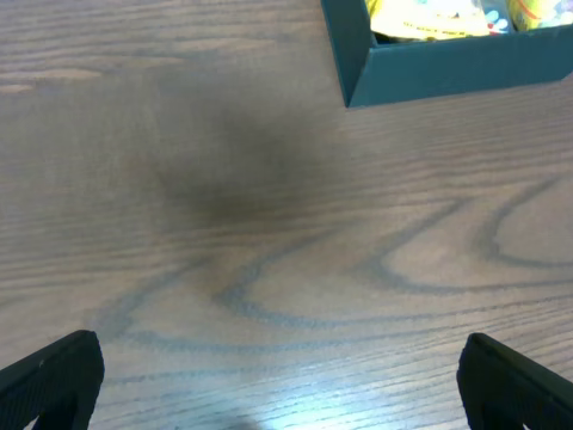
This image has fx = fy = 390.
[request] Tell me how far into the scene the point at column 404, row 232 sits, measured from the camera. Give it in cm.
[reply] It's 31.4 centimeters away.
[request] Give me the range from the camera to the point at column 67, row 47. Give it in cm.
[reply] It's 34.4 centimeters away.
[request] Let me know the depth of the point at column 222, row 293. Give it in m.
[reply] 0.295 meters or so.
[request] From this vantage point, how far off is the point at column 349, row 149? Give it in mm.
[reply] Depth: 330 millimeters.
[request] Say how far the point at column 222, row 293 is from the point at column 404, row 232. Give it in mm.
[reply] Roughly 152 millimeters.
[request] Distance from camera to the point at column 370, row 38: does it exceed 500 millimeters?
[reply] no
